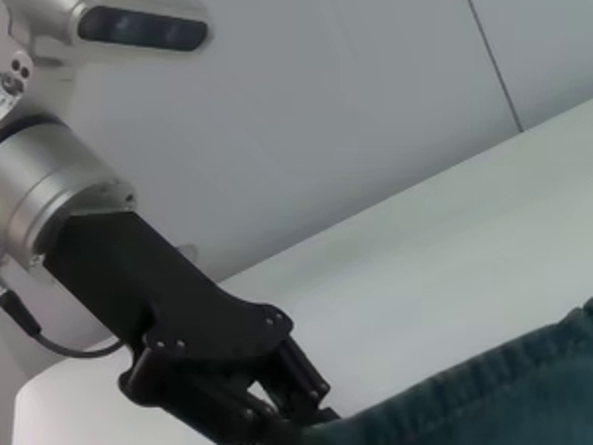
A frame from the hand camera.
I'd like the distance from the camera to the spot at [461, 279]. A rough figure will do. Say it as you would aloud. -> sixty-seven centimetres
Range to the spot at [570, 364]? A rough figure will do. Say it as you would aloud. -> fifty-one centimetres
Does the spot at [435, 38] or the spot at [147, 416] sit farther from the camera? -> the spot at [435, 38]
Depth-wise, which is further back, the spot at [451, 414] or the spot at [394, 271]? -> the spot at [394, 271]
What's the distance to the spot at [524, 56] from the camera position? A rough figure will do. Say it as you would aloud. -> eighty-eight centimetres
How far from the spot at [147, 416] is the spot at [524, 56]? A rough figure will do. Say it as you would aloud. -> thirty-nine centimetres
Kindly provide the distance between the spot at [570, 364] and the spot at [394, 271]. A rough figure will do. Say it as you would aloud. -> twenty-three centimetres
